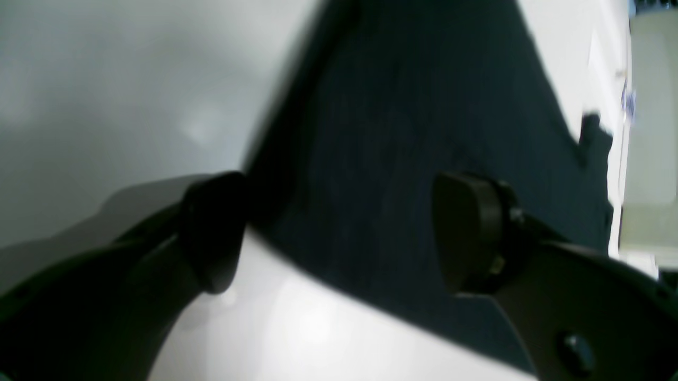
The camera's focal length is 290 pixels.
From this vantage point, how far off is point x=216, y=151? Roughly is fine.
=> 5 in
Quick check: how far is point x=329, y=218 from point x=104, y=25? Roughly is fine.
=> 5 in
Point x=51, y=132 or point x=288, y=211, farther from camera?
=> Point x=288, y=211
Please verify whether the lens is less than 10 in from point x=329, y=218.
=> Yes
Depth estimate for point x=117, y=35, please. Roughly is fine.
=> 4 in
What's the camera's distance to point x=104, y=25? Roughly is fine.
=> 4 in
Tell me the distance from the viewpoint to point x=55, y=28. Roughly is fine.
=> 4 in
